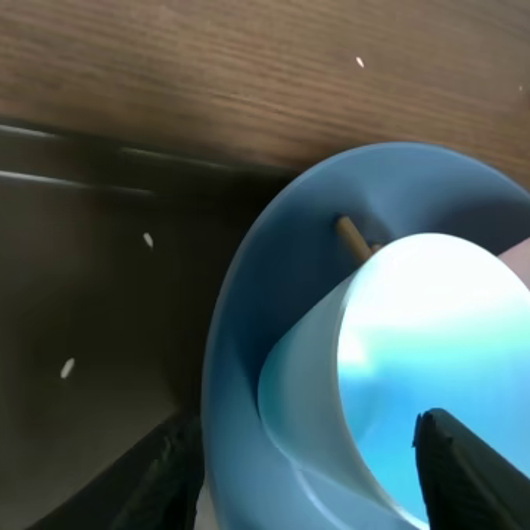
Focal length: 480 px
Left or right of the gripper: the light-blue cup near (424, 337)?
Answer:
right
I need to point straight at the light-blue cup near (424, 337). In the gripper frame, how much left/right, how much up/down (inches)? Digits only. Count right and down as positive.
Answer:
[1.7, 1.0]
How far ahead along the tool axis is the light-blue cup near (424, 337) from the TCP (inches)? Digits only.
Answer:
2.8
